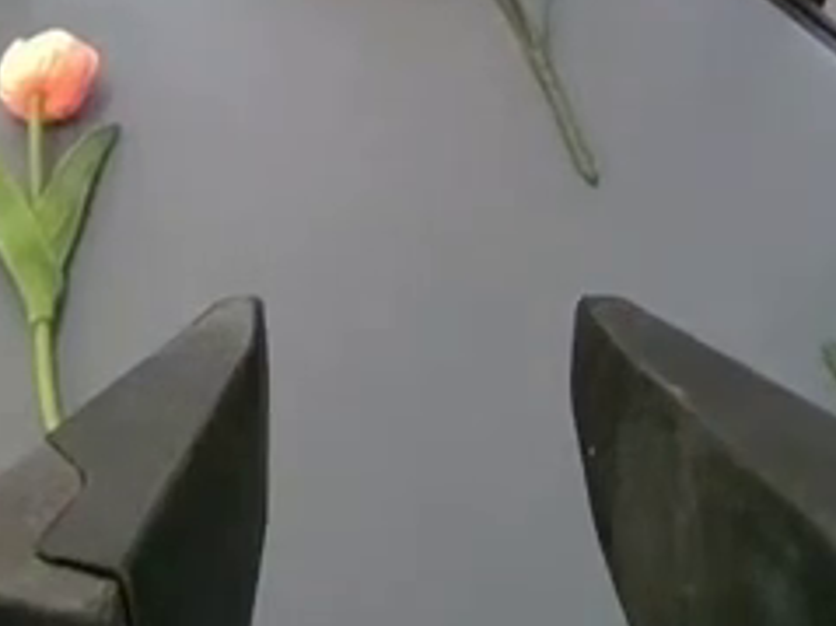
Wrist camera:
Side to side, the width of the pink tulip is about 3.6 centimetres.
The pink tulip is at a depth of 42.4 centimetres.
